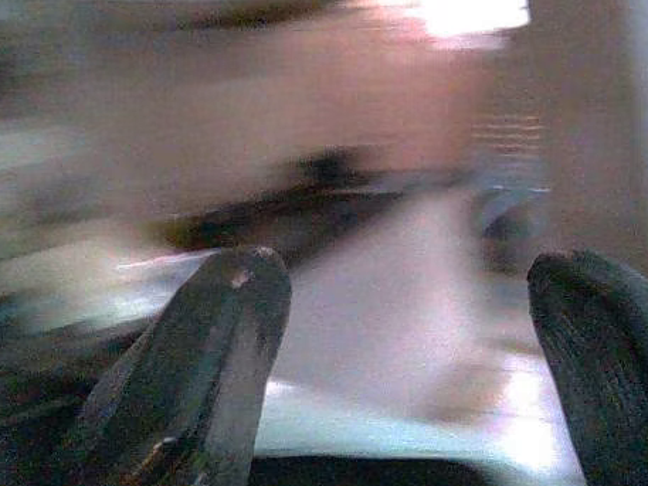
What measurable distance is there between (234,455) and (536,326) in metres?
0.054

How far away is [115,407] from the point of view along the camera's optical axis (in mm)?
66

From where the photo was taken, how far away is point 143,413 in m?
0.065

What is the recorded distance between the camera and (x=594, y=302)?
0.253ft

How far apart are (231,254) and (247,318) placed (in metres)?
0.016

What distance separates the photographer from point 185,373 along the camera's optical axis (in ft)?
0.225

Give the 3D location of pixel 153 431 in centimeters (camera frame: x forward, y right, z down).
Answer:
(6.3, -1.8, 2.0)

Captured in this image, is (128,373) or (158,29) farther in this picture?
(158,29)

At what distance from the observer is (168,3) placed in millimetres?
955

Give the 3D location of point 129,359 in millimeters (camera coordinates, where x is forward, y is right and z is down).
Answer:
(73, -23, 14)

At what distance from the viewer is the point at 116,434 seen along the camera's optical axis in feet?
0.209

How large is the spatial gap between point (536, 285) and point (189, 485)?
0.205 ft

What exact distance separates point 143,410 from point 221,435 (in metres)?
0.010

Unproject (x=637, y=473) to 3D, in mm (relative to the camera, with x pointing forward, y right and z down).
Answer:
(68, 38, 28)

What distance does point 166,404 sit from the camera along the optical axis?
0.065 metres

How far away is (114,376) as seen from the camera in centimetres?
7.1

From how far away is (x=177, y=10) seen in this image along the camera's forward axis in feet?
3.170

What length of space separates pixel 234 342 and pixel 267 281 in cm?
1.7

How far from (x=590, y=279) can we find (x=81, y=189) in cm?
88.6
